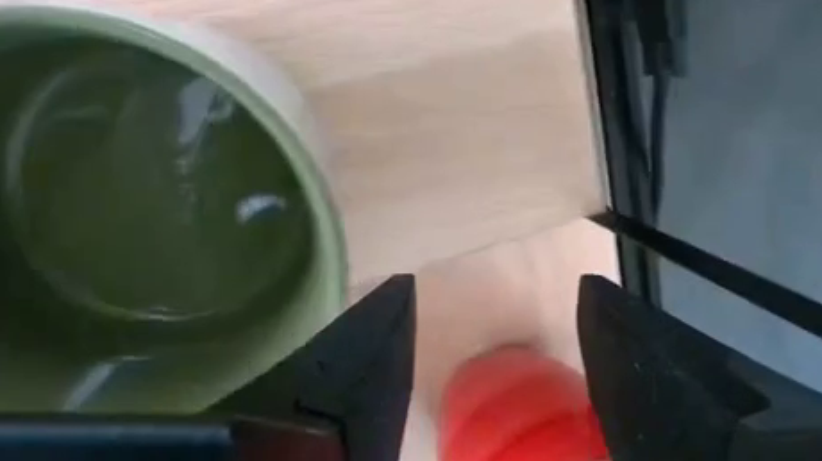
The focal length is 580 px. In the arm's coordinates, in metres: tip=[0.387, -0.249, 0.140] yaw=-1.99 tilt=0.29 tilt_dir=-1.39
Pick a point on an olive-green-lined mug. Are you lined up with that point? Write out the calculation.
Olive-green-lined mug: pixel (113, 247)
Going straight down, the gripper lands at: (413, 204)
Error right in the image ≈ -0.098 m
Error up in the image ≈ -0.009 m
Image right, in the arm's axes = (cos(yaw), sin(yaw)) = (cos(-1.99), sin(-1.99)) = (-0.407, -0.913)
Image up, in the arm's axes = (-sin(yaw), cos(yaw)) = (0.913, -0.407)
Move = error right * image right + error up * image up = -0.098 * (-0.407, -0.913) + (-0.009) * (0.913, -0.407) = (0.032, 0.093) m
Goal = tip + move = (0.387, -0.249) + (0.032, 0.093) = (0.419, -0.156) m
Distance to move = sqrt(0.032^2 + 0.093^2) = 0.098 m
Lined up (within 0.02 m)? 0.098 >= 0.02, so no
